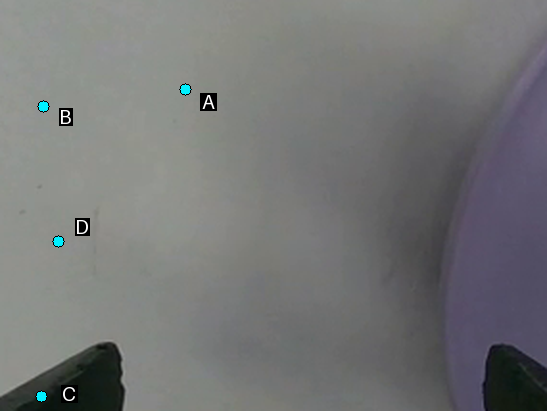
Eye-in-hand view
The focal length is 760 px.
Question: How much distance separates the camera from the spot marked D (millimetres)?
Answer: I'd say 191 mm.

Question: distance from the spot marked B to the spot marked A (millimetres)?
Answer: Somewhere around 33 mm.

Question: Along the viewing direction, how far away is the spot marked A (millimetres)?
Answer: 181 mm from the camera.

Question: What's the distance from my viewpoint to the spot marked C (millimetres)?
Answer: 113 mm from the camera.

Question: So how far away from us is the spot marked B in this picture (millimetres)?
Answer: Roughly 180 mm from the viewpoint.

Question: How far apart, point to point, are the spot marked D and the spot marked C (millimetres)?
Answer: ~82 mm

